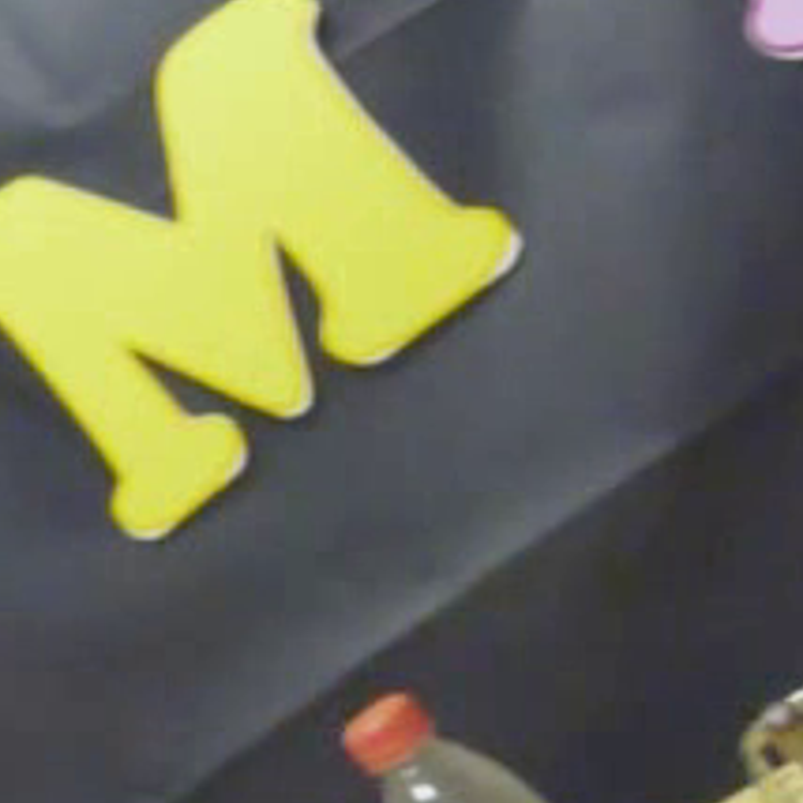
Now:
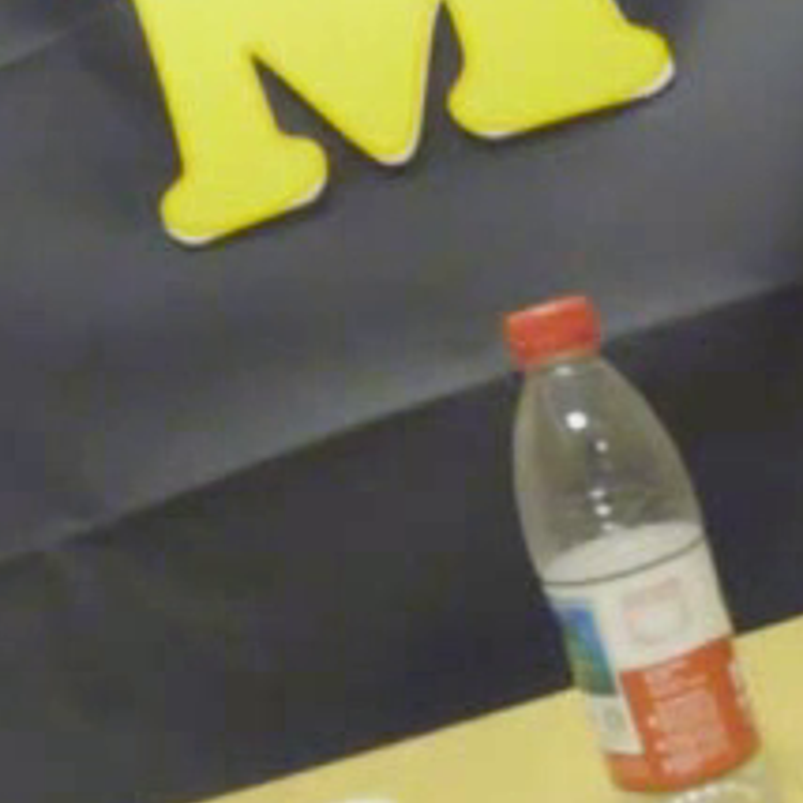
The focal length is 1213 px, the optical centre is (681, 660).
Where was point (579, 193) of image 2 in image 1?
[475, 392]
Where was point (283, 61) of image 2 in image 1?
[159, 348]
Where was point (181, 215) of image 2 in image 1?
[134, 516]
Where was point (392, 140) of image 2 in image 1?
[287, 394]
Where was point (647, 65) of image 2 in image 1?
[491, 245]
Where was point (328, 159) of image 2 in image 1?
[239, 428]
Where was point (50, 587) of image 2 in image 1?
out of view
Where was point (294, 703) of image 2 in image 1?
out of view
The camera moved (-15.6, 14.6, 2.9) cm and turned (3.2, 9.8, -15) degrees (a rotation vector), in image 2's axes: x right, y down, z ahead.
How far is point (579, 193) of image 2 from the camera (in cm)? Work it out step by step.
Match in image 1: (475, 392)
Lens distortion: too large to triangulate
Depth ≈ 75.3 cm
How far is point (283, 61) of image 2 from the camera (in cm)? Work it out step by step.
Match in image 1: (159, 348)
Lens distortion: too large to triangulate
Depth ≈ 69.6 cm
